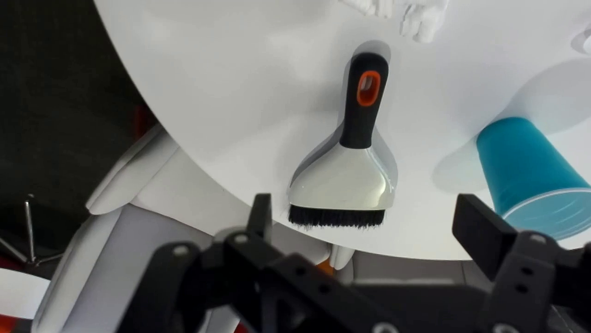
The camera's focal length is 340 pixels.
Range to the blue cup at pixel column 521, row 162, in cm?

33.5 centimeters

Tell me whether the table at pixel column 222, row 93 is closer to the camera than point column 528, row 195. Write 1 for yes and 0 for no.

0

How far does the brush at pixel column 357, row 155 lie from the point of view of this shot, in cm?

38.6 centimeters

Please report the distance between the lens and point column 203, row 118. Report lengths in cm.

38.9 centimeters

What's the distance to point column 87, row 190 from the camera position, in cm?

173.8 centimeters

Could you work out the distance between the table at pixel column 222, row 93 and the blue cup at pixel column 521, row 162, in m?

0.312 meters

